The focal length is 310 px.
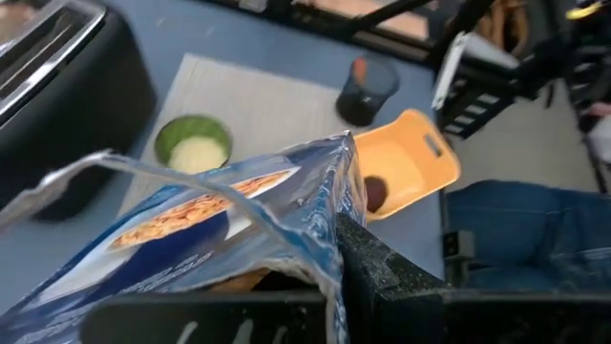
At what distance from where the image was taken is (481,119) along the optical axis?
2.729 feet

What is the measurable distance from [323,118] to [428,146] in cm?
19.7

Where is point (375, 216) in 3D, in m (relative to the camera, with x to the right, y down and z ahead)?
(0.100, 0.063, 0.461)

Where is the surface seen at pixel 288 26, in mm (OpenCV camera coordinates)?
(-43, -324, 674)

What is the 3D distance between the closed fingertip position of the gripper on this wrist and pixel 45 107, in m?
0.331

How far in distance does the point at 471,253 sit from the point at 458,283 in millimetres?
52

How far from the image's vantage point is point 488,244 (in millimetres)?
638

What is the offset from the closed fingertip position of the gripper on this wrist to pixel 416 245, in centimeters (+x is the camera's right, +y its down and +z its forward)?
(17.2, 10.0, 40.8)

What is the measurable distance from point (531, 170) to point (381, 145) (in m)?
1.726

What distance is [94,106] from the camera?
0.351 metres

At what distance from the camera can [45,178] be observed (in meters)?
0.314

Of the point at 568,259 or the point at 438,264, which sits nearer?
the point at 438,264

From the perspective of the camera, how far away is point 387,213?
0.466 meters

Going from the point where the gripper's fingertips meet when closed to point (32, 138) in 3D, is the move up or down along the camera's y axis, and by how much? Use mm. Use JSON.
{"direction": "up", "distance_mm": 54}

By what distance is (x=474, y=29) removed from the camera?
0.630m

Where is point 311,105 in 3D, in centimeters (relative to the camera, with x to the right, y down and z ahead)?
(0.7, -13.2, 59.4)

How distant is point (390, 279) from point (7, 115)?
1.209 feet

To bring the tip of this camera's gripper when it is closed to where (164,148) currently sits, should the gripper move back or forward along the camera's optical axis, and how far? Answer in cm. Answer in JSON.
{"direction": "forward", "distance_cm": 27.6}

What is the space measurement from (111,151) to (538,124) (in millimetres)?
2421

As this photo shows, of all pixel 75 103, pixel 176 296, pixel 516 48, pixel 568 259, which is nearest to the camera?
pixel 176 296

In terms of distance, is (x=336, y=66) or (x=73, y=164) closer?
(x=73, y=164)

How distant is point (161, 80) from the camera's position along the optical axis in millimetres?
541

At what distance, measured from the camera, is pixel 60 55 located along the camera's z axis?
30.9 centimetres

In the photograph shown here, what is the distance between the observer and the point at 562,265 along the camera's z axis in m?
0.604

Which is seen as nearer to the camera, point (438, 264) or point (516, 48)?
point (438, 264)

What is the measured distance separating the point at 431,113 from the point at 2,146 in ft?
2.202

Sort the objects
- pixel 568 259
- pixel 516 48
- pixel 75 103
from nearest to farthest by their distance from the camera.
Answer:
pixel 75 103 → pixel 568 259 → pixel 516 48
